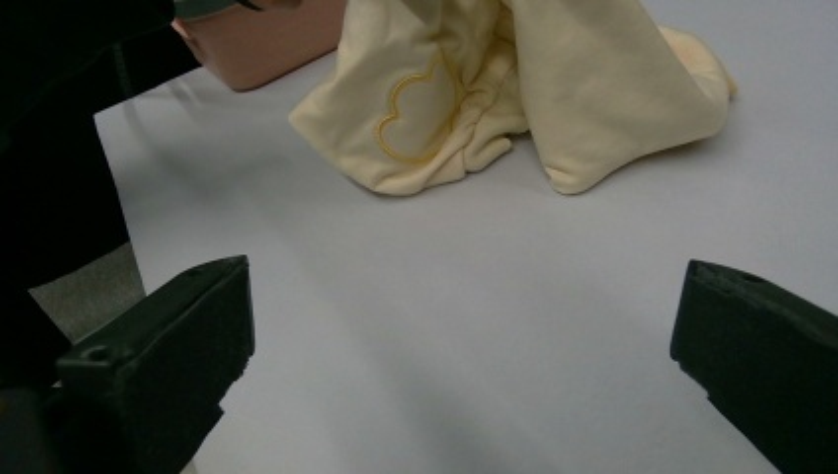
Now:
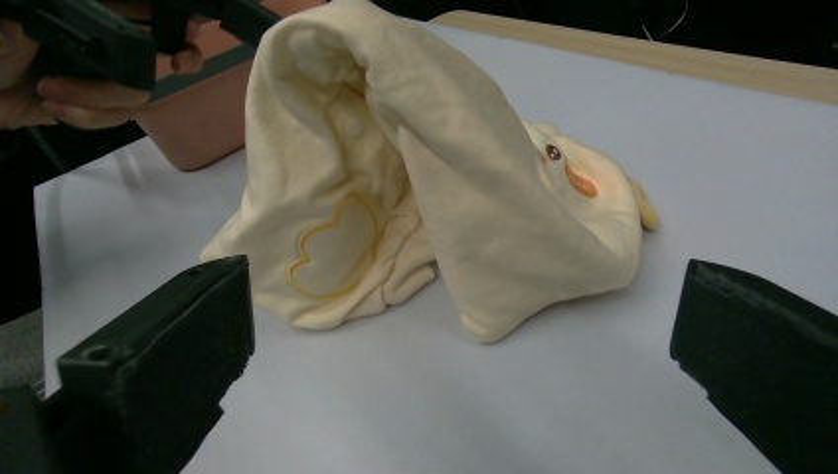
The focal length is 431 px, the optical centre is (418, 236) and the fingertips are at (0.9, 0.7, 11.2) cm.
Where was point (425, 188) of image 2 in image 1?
[530, 20]
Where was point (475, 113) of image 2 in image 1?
out of view
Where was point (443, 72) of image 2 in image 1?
out of view
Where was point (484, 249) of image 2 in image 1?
[581, 88]
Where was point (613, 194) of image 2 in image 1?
[696, 59]
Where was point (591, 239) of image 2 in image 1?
[688, 77]
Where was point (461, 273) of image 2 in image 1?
[555, 116]
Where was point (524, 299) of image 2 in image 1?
[614, 147]
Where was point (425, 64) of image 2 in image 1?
out of view
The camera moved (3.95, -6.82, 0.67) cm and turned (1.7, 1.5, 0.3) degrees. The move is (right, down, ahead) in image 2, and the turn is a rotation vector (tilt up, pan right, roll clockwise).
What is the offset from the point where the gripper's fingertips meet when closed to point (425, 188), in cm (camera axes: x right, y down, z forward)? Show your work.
Same point in image 1: (530, 20)
Lens distortion: small
Without the rotation = (530, 20) rotated by (-1.7, -1.5, -0.3) degrees = (515, 37)
Disparity in y = 37 - 188 = -151 px
Pixels from centre = 37 - 236 = -199 px
Depth = (focal length · move down - pixels from centre · move ahead) / disparity = (431 · (-6.82) - (-199) · 0.67) / (-151) = (-2939.42 - (-133.33)) / (-151) = -2806.09 / (-151) = 18.6 cm
Right of the camera = (x - centre x) · depth / focal length = (425 - 418) · 18.6 / 431 = 0.3 cm
Down from the camera = (y - centre y) · depth / focal length = (188 - 236) · 18.6 / 431 = -2.1 cm
From the fingertips = (right, down, depth) - fingertips = (0.3, -2.1, 18.6) - (0.9, 0.7, 11.2) = (-0.6, -2.8, 7.4) cm
Would closing now pinch that exact spot? no
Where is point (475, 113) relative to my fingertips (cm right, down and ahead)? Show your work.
Same point in image 1: out of view, so can't triangulate
Estimated depth ≈ 16.8 cm
Right of the camera = (x - centre x) · depth / focal length = (475 - 418) · 16.8 / 431 = 2.2 cm
Down from the camera = (y - centre y) · depth / focal length = (113 - 236) · 16.8 / 431 = -4.8 cm
From the fingertips = (right, down, depth) - fingertips = (2.2, -4.8, 16.8) - (0.9, 0.7, 11.2) = (1.3, -5.5, 5.6) cm
Would closing now pinch that exact spot? no
